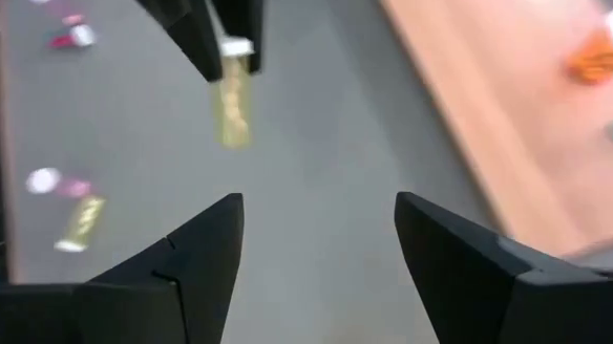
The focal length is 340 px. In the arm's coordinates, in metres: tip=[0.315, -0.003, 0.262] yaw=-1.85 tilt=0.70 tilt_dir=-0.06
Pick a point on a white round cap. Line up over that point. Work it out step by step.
White round cap: at (43, 179)
Spot straight below the gripper: (350, 252)
Offset right in the image ≈ -0.317 m
Offset up in the image ≈ 0.071 m
Image right, in the arm's axes = (cos(yaw), sin(yaw)) = (cos(-1.85), sin(-1.85)) = (-0.276, -0.961)
Image up, in the arm's axes = (-sin(yaw), cos(yaw)) = (0.961, -0.276)
Move = offset right * image right + offset up * image up = -0.317 * (-0.276, -0.961) + 0.071 * (0.961, -0.276) = (0.156, 0.285) m
Goal = tip + move = (0.315, -0.003) + (0.156, 0.285) = (0.471, 0.282) m
Length of the move = sqrt(0.156^2 + 0.285^2) = 0.325 m
Lined up already (within 0.02 m)? 0.325 >= 0.02, so no
